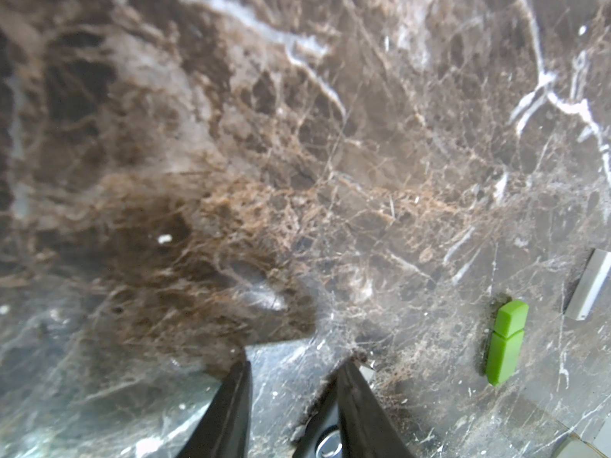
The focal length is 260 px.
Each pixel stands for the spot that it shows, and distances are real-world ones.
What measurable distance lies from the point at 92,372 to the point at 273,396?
65 millimetres

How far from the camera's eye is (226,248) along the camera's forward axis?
0.08m

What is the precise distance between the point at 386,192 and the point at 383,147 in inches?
0.64

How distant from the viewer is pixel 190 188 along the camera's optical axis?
71 millimetres

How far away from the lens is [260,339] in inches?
3.75

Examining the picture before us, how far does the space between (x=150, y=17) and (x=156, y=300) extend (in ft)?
0.22

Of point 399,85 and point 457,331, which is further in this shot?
point 457,331

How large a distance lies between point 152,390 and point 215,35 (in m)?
0.10

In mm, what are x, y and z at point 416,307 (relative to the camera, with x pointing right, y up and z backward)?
(55, -37, -132)

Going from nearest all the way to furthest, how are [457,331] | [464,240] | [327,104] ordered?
1. [327,104]
2. [464,240]
3. [457,331]

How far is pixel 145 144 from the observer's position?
63mm

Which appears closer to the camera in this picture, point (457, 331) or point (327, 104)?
point (327, 104)

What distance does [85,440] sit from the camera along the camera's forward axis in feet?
0.25

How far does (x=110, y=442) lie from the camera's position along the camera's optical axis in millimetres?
80

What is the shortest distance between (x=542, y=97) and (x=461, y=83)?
59mm

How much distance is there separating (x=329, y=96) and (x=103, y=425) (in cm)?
12.0

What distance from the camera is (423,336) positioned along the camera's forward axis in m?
0.14

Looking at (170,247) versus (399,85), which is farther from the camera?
(399,85)

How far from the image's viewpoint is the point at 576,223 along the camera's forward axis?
188 mm

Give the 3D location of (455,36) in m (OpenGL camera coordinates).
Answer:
(0.055, 0.066, -0.098)

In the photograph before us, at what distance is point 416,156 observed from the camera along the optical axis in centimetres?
10.6

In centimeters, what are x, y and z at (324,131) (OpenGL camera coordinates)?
(0.6, 3.0, -8.5)

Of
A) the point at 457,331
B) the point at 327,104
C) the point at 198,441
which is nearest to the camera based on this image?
the point at 198,441
